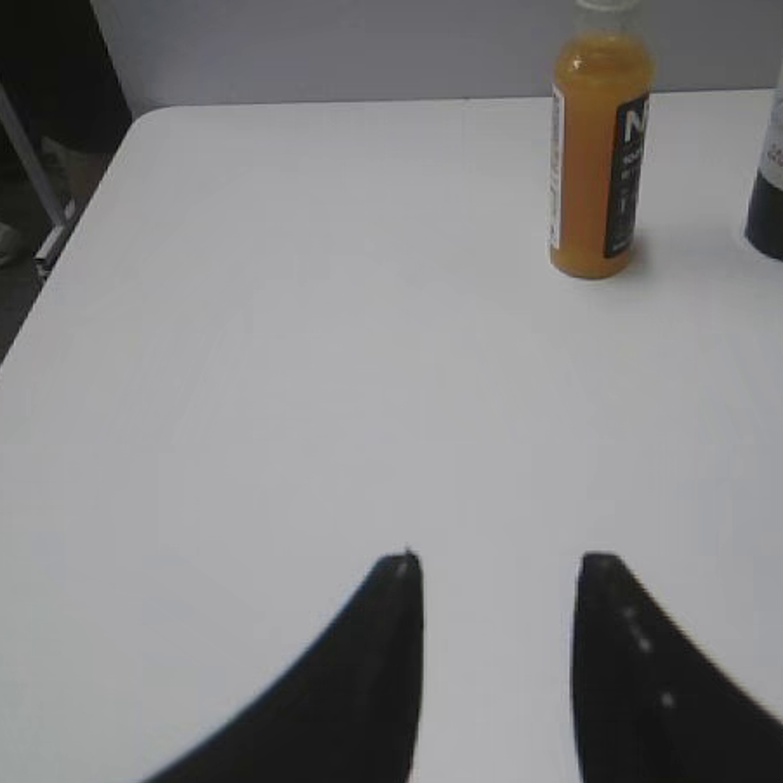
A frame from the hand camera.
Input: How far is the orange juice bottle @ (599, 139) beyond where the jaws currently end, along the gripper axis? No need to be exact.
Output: around 0.36 metres
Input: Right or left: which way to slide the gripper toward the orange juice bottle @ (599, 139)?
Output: right
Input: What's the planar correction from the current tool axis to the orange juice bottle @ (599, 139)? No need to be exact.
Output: 0.06 metres to the right / 0.04 metres up
